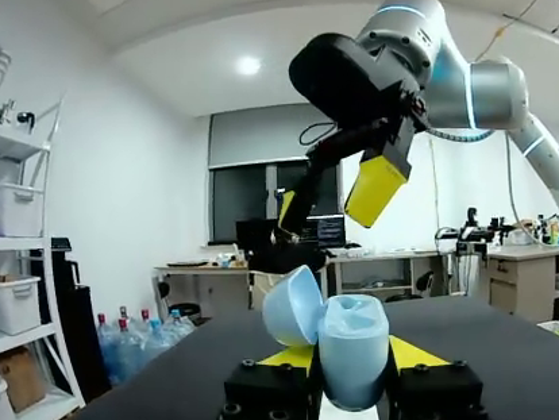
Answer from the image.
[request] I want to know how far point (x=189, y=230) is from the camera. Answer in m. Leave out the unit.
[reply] 3.11
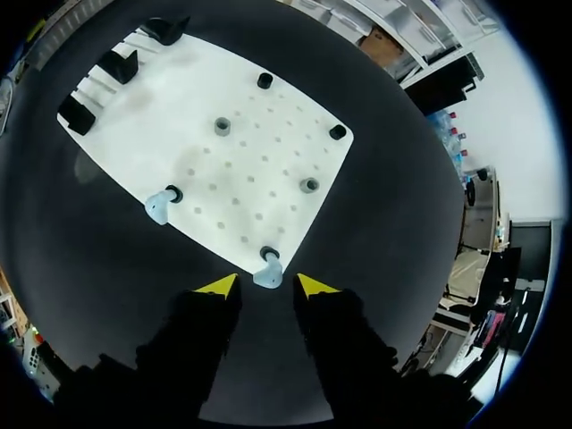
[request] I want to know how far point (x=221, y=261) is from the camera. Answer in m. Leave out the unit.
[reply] 0.14
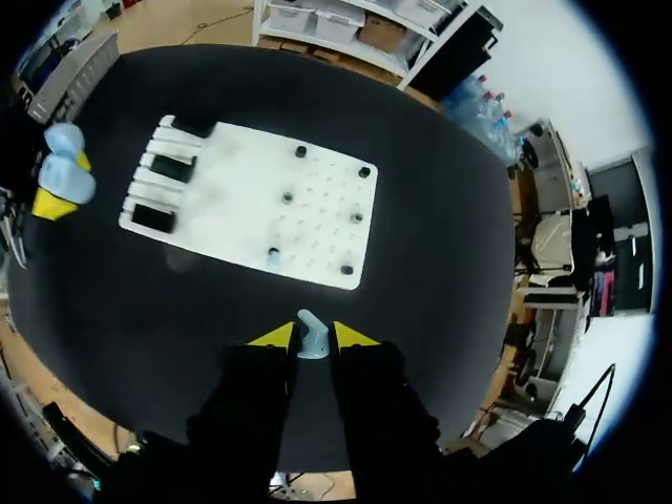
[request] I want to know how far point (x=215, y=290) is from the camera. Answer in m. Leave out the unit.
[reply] 0.22
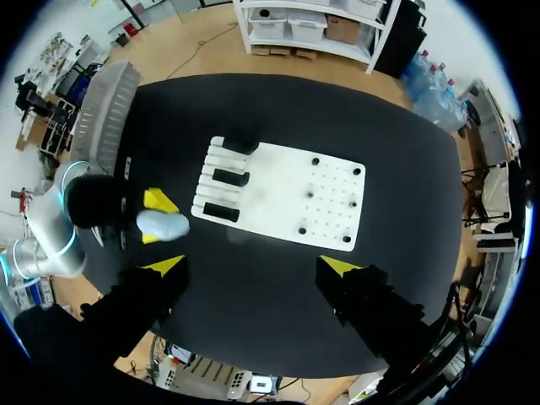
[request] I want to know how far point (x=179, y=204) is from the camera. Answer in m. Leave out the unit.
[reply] 0.32
